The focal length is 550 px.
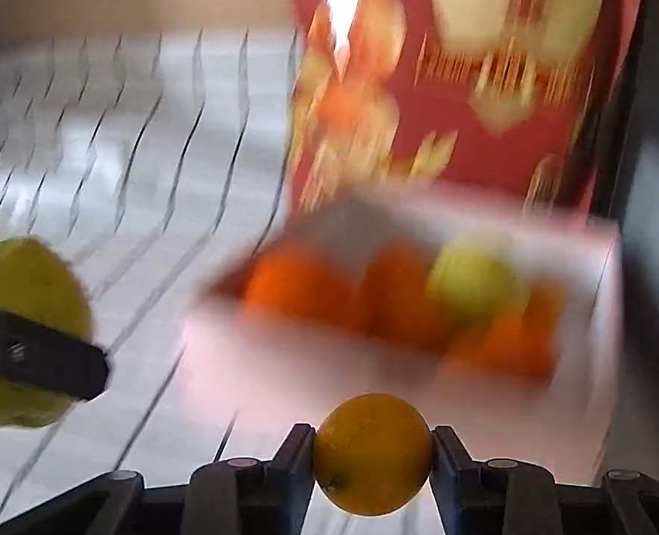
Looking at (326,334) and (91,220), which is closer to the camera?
(326,334)

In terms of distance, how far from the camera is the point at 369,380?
0.218 meters

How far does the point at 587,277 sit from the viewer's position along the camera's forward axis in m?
0.343

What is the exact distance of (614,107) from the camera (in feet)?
1.148

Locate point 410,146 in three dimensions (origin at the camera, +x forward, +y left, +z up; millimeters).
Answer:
(382, -56, 86)

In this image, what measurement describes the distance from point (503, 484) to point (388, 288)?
0.705 ft

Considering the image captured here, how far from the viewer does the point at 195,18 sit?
0.485 meters

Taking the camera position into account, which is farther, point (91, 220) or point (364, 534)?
point (91, 220)

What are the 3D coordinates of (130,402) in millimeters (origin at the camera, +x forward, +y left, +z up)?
(284, 110, -72)

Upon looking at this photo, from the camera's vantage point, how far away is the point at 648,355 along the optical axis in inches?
11.97

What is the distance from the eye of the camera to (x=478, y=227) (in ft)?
1.204

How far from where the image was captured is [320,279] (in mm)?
271

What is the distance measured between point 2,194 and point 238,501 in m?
0.531

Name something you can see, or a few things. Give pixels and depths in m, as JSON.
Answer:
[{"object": "white striped tablecloth", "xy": [82, 163], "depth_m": 0.489}, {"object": "small round orange fruit", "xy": [373, 455], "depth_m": 0.112}, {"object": "red printed carton", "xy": [424, 89], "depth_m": 0.364}]

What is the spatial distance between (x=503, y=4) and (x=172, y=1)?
32.1cm

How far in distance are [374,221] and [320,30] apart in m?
0.153

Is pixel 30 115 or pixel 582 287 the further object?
pixel 30 115

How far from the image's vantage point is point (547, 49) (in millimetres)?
321
